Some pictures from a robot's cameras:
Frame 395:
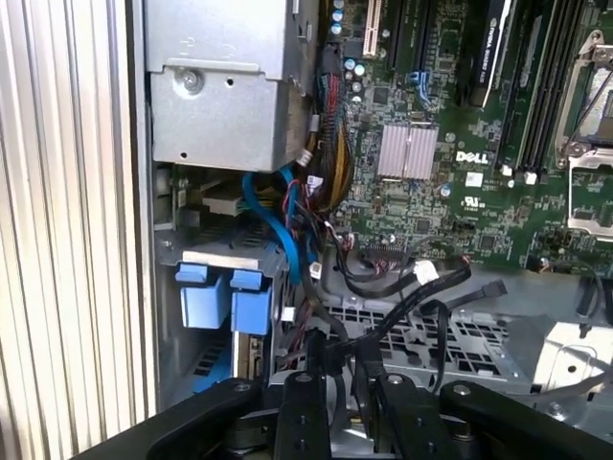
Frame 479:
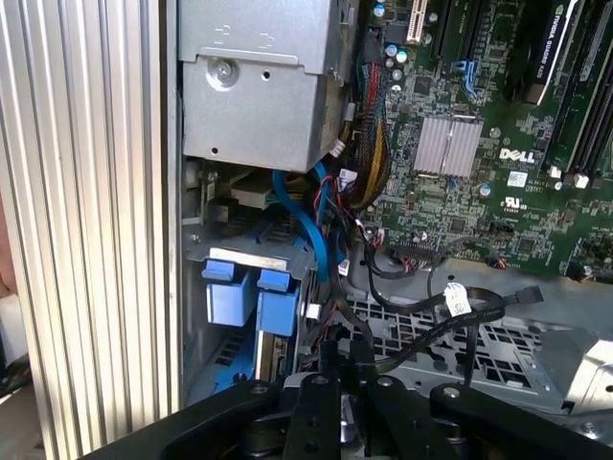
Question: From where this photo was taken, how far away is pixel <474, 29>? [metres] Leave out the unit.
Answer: 0.262

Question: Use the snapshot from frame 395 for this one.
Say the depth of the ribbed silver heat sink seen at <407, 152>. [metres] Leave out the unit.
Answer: 0.308

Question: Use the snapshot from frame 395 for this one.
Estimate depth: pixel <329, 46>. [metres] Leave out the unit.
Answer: 0.248

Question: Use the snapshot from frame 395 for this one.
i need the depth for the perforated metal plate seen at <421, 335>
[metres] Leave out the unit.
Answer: 0.329

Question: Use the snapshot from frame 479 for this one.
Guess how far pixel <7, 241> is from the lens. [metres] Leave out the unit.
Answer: 0.479

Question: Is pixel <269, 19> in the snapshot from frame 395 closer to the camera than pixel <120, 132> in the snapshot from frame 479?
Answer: yes

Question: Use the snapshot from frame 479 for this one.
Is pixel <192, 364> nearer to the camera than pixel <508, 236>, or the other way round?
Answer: pixel <192, 364>

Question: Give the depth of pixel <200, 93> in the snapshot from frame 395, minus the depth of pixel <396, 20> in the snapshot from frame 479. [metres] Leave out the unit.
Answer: -0.090

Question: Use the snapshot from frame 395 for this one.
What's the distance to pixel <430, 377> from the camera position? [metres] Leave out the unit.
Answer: 0.283

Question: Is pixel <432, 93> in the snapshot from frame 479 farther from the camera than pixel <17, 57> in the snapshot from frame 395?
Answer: no

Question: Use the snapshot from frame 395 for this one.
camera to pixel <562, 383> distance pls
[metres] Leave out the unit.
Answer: 0.273

